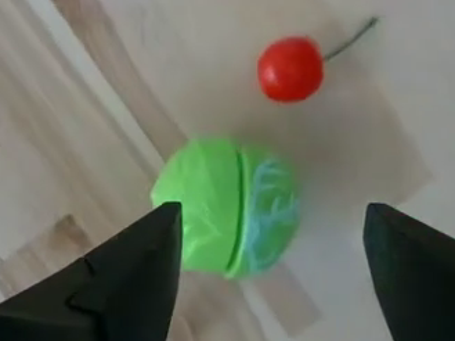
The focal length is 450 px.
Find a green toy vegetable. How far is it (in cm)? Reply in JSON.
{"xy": [227, 207], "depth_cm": 14.4}
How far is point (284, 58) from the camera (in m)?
0.159
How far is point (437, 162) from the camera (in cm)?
18.9
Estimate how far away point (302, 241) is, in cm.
19.0
